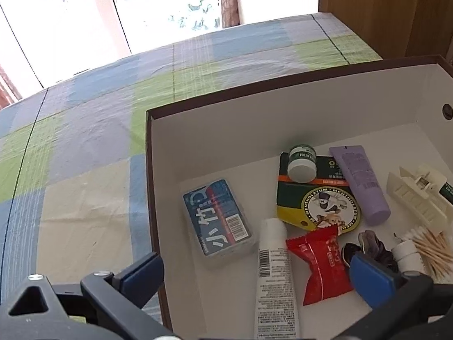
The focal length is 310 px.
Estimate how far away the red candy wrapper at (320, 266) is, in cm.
29.2
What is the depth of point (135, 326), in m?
0.07
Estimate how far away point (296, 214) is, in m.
0.31
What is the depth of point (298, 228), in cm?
31.6
